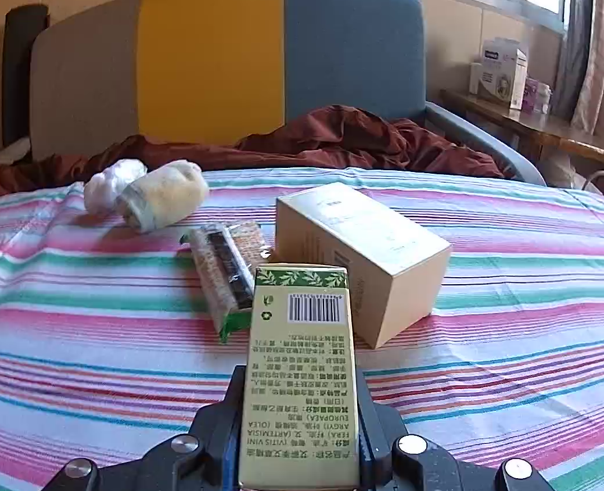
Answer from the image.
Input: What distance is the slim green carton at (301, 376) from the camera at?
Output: Approximately 3.5 inches.
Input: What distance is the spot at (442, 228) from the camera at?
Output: Approximately 11.7 inches.
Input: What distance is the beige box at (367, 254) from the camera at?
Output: Approximately 6.7 inches.
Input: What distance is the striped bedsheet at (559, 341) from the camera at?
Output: Approximately 7.2 inches.
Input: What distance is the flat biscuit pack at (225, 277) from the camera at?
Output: Approximately 7.8 inches.
